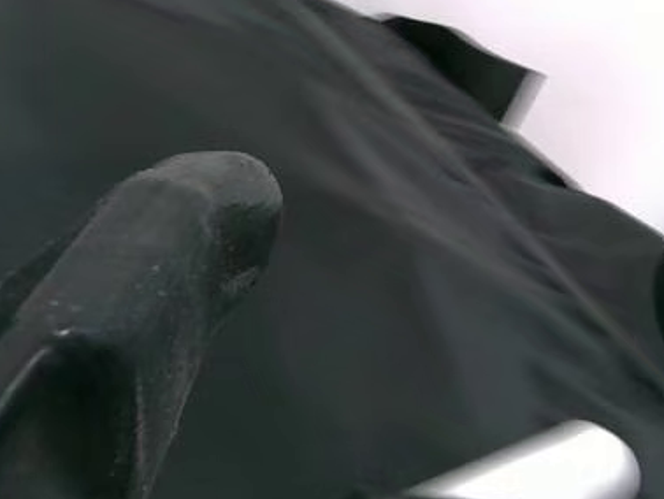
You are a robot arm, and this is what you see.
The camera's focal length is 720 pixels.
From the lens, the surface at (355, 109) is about 35 centimetres away.
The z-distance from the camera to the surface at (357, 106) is 36 centimetres.
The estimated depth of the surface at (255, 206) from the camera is 9 centimetres.
